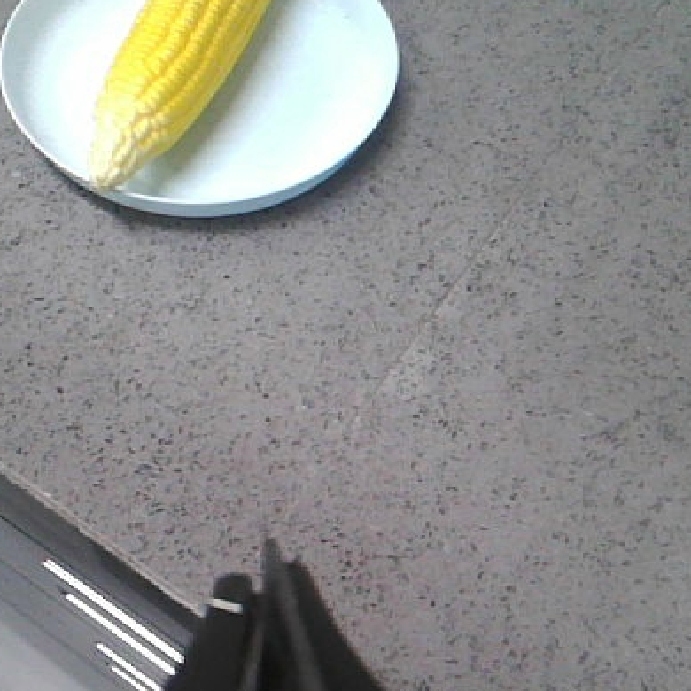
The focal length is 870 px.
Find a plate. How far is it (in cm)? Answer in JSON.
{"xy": [318, 101], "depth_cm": 41.9}
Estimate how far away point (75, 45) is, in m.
0.431
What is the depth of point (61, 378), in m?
0.346
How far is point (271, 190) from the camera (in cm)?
37.1
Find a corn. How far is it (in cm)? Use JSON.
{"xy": [178, 68], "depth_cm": 36.8}
